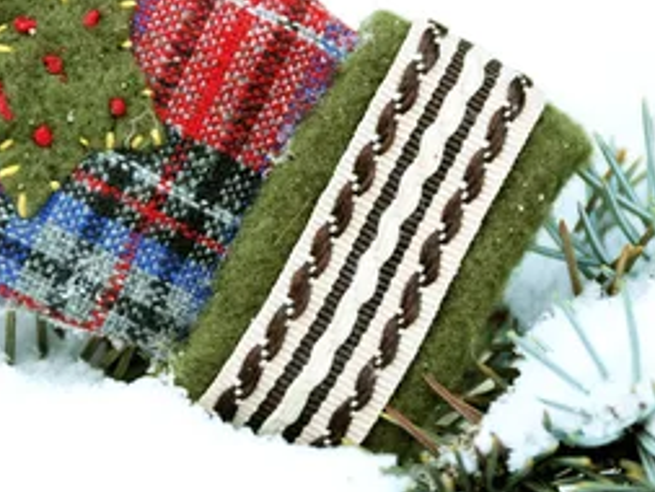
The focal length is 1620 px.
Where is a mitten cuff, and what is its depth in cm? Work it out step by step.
Location: (379, 242)
Opposite edges: (255, 428), (503, 66)
Size in the image = √((503 − 255)² + (428 − 66)²) = 439 px
Real size ≈ 5.8 cm
Depth = focal length × real size ÷ size in the image = 1620 × 5.8 ÷ 439 = 21.4 cm
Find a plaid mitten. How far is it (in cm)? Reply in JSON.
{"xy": [172, 130], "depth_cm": 21.6}
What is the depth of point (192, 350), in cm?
21.4
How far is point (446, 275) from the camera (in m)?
0.213
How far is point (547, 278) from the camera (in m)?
0.228
